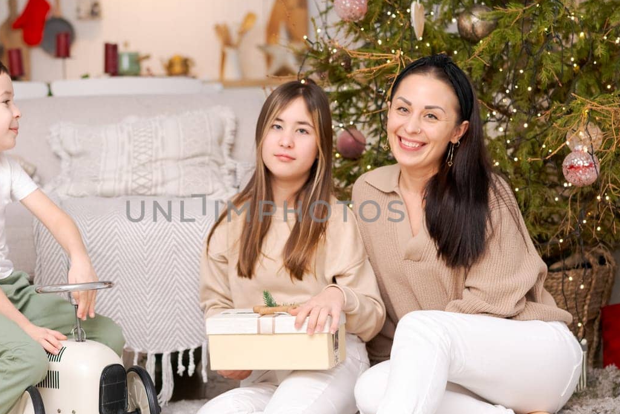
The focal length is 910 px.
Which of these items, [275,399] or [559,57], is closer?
[275,399]

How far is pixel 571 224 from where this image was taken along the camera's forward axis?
2118mm

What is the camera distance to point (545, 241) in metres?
2.27

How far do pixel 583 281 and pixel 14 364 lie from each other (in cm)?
137

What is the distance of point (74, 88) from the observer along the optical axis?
3646 millimetres

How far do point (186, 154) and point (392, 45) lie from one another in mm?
771

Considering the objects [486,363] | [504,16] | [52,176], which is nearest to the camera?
[486,363]

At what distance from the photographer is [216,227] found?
1829mm

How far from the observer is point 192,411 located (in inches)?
79.3

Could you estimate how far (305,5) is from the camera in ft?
15.9

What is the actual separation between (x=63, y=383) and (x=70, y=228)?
31cm

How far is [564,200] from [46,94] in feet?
7.78

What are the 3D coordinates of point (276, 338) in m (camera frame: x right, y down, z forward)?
(-0.06, 0.23, 1.59)

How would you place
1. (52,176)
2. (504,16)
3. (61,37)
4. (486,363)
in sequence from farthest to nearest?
(61,37) → (52,176) → (504,16) → (486,363)

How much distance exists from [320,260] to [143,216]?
60 cm

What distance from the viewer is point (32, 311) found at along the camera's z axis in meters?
1.72

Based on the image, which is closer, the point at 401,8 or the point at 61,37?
the point at 401,8

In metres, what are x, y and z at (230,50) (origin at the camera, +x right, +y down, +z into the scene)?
(-0.42, -0.83, 4.82)

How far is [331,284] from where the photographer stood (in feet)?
5.72

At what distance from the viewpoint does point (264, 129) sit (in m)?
1.77

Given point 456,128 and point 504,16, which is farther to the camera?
point 504,16

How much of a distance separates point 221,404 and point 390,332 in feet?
1.27

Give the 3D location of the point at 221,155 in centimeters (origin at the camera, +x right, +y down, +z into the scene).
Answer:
(-26, -15, 270)
